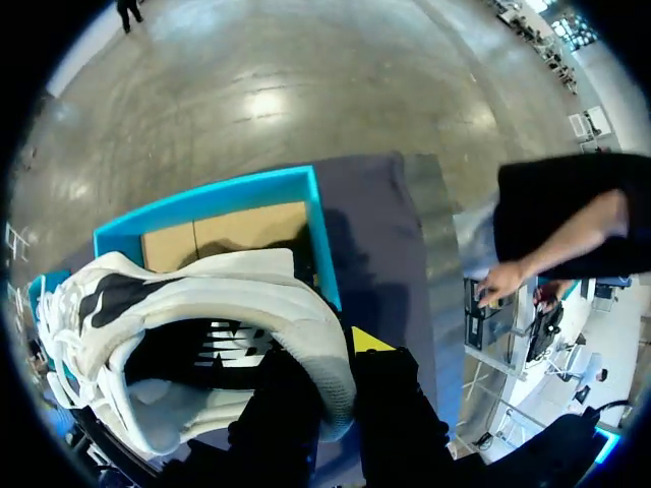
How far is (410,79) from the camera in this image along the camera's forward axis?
1.282m

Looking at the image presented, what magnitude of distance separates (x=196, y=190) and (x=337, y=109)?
4.254 feet

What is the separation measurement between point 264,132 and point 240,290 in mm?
1308

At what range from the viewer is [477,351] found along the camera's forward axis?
97.5 centimetres

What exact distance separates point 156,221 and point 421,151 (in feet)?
4.926

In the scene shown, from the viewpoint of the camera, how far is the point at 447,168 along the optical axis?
4.414 ft

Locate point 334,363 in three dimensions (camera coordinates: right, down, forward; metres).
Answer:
(-0.002, 0.041, 0.069)

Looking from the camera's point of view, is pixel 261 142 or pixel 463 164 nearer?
pixel 261 142

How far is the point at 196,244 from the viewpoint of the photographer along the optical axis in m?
0.319

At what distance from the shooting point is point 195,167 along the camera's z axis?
1.002 m

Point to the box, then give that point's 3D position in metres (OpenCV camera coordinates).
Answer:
(215, 198), at (-0.160, -0.066, 0.237)

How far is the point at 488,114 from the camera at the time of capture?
145.8 centimetres

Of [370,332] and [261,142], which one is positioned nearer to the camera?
[370,332]

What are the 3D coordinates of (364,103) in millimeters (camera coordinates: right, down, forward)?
(170, -1006, 1211)

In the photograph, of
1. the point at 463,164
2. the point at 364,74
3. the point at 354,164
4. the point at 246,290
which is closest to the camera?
the point at 246,290

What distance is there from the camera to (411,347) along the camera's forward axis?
416 millimetres

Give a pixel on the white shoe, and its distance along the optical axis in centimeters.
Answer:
(204,306), 6.6 centimeters

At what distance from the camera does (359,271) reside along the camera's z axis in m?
0.386

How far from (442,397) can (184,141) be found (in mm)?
1776
